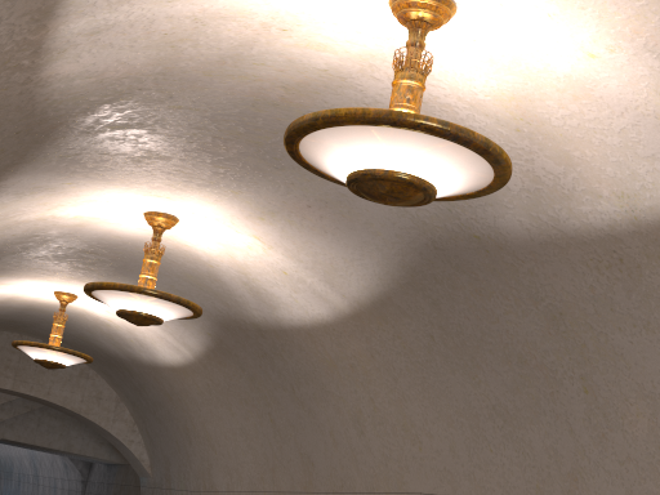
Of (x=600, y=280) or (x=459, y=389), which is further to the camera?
(x=459, y=389)

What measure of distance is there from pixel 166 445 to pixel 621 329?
11.7 meters

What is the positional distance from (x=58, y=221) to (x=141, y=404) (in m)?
8.37

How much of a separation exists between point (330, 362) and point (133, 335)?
5088 millimetres

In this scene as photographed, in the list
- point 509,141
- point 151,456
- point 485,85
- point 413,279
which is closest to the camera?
point 485,85

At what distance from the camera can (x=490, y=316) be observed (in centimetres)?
794

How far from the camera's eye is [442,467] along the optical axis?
945 cm

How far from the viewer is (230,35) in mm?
5676

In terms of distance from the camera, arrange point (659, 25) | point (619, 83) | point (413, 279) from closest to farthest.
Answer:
point (659, 25) < point (619, 83) < point (413, 279)

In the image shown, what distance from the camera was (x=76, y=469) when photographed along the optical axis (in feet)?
81.6

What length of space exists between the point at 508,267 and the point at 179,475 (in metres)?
10.8

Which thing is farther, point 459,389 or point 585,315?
point 459,389

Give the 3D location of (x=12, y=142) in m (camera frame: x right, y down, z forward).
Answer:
(-1.89, -0.63, 6.73)

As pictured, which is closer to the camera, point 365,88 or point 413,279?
point 365,88

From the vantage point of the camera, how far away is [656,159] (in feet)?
18.7

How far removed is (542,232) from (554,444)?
1.80 meters

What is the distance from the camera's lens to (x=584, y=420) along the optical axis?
753 centimetres

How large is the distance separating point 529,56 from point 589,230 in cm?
141

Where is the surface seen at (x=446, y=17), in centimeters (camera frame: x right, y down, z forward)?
(52, -103, 522)

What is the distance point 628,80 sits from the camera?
5.34 meters

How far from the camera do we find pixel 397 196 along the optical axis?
16.2ft

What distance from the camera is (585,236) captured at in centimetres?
657

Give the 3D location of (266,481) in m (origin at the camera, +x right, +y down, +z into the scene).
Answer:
(-0.76, 2.79, 13.52)
